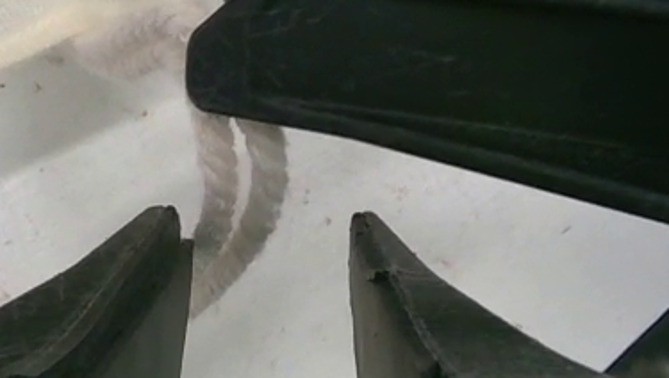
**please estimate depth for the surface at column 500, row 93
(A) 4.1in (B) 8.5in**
A

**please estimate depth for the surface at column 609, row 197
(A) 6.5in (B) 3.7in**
B

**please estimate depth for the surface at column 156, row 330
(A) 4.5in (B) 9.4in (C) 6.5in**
A

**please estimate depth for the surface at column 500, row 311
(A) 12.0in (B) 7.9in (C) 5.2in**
A

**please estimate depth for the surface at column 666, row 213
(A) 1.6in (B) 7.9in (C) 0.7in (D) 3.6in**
D

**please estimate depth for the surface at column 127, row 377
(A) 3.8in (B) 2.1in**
A

